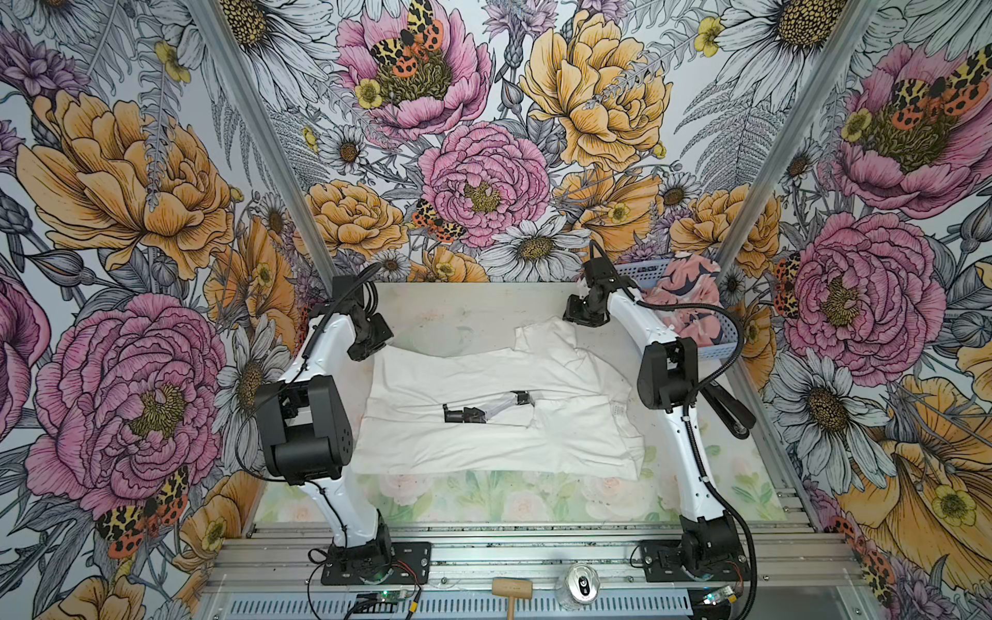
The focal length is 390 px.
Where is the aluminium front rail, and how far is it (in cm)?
(264, 559), 78.1 cm
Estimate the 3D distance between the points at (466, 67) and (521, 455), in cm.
84.4
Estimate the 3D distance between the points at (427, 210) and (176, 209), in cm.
54.1
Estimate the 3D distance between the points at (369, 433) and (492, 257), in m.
0.600
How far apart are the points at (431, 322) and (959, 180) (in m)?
1.083
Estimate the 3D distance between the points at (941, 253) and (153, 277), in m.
1.242
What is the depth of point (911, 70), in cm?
65.4
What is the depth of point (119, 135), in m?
0.572
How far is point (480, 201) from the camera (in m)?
1.054
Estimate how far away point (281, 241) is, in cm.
98.8
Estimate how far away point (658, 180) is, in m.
1.009
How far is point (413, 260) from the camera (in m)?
1.203
